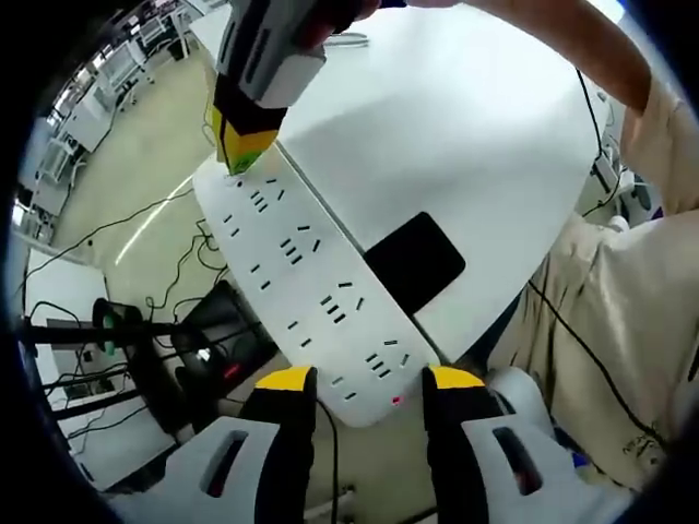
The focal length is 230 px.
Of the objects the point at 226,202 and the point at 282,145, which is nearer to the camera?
the point at 226,202

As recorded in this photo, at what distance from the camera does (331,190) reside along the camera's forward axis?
15.4cm

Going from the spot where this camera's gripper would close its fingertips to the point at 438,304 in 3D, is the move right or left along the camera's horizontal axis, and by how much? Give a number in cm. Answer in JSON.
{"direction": "right", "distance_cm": 5.2}

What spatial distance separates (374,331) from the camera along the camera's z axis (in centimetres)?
12.6

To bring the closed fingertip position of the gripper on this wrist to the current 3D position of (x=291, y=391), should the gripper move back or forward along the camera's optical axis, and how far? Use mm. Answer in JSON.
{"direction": "back", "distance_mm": 47}

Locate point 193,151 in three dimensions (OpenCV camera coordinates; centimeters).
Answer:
(-102.1, -66.0, 96.8)

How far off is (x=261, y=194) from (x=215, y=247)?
0.947 meters

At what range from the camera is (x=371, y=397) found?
0.120m

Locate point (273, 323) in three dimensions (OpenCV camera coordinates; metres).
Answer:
(-0.054, 0.037, 0.126)

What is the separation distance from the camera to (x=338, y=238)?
0.133 meters

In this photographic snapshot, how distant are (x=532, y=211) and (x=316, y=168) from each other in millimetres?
192

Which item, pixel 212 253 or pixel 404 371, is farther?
pixel 212 253

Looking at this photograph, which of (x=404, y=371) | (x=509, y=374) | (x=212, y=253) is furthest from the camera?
(x=212, y=253)

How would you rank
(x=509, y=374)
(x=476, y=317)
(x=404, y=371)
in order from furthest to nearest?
(x=509, y=374)
(x=476, y=317)
(x=404, y=371)

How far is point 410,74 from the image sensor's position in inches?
7.42

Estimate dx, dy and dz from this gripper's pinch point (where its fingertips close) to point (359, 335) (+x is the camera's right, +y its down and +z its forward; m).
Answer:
(0.000, -0.008, 0.001)

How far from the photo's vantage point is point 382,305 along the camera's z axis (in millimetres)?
128

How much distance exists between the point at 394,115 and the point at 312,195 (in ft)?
0.367

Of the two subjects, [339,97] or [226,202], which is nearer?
[226,202]

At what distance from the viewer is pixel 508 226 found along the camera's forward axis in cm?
16.0

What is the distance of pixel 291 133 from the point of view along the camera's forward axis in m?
0.161

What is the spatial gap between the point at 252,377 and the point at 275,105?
3.348 ft

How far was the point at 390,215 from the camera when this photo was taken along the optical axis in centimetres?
15.3

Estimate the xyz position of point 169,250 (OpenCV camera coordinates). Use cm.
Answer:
(-98.7, -5.6, 85.0)

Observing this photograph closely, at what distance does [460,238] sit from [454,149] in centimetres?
8.2

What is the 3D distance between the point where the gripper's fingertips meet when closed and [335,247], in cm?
6.1

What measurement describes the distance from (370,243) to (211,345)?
93.2 cm
